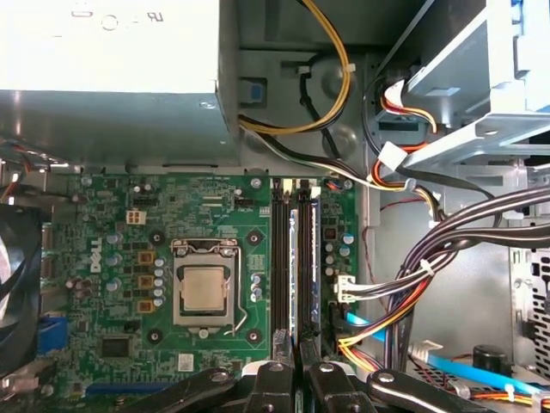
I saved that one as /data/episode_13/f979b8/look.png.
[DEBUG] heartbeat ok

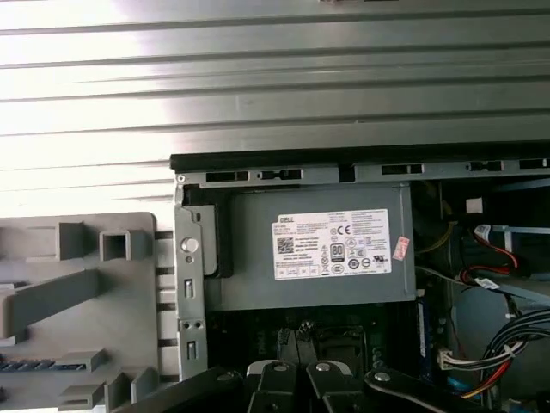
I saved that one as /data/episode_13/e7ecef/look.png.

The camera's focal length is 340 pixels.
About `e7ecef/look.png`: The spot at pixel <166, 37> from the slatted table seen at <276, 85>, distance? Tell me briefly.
Looks like 13.7 cm.

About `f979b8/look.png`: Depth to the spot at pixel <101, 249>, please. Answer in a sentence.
Its depth is about 26.2 cm.

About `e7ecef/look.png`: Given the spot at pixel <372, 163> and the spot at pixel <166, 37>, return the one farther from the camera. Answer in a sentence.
That's the spot at pixel <166, 37>.

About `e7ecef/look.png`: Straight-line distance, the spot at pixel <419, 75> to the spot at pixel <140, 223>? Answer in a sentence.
It comes to 35.7 cm.

